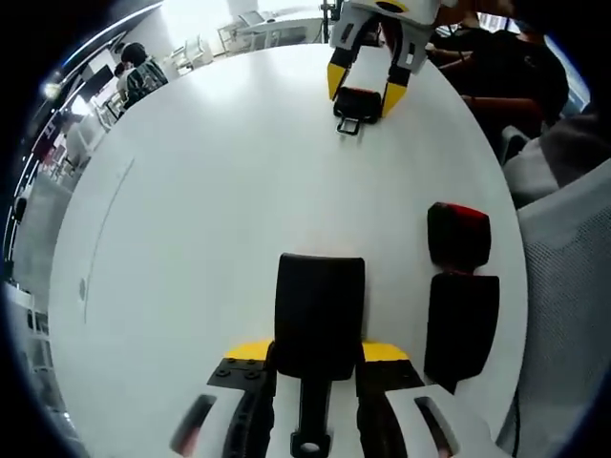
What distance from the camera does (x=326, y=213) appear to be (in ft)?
0.52

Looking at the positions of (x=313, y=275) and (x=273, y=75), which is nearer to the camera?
(x=313, y=275)

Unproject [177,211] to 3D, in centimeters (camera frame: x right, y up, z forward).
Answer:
(-14.2, 3.2, 17.1)

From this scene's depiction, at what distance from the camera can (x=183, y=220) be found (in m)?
0.17

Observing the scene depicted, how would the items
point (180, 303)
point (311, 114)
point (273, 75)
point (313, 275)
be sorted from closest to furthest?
point (313, 275) → point (180, 303) → point (311, 114) → point (273, 75)

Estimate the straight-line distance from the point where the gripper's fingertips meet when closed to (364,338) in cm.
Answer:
3.3

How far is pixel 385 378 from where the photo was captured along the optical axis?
6.4cm

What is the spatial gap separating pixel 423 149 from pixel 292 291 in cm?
19.2

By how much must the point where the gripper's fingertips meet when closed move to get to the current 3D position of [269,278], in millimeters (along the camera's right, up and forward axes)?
(-37, 33, 29)

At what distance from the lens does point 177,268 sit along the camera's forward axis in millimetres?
151

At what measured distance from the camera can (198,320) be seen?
0.14 meters

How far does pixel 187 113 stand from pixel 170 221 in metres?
0.22

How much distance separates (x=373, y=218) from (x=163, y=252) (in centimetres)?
19.7

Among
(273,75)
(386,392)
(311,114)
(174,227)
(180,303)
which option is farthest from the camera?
(273,75)

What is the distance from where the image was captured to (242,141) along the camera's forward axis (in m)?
0.19

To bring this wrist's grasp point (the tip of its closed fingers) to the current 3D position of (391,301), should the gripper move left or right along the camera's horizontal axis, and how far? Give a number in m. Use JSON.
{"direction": "right", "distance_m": 0.051}

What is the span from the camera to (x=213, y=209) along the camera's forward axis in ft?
0.55

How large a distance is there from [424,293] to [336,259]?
7.9cm

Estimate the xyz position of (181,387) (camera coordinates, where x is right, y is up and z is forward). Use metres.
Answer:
(-0.119, -0.129, 0.116)

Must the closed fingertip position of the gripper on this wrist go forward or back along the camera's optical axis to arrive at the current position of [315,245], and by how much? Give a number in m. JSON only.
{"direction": "forward", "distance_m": 0.035}

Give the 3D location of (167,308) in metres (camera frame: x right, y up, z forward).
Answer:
(-0.133, -0.059, 0.140)

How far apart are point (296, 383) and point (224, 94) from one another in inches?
15.31

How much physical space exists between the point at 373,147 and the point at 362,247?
0.11 m

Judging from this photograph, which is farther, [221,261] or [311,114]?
[311,114]

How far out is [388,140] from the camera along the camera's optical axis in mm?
181

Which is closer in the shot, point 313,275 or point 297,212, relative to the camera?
point 313,275

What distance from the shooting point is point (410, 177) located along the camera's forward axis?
0.17 m
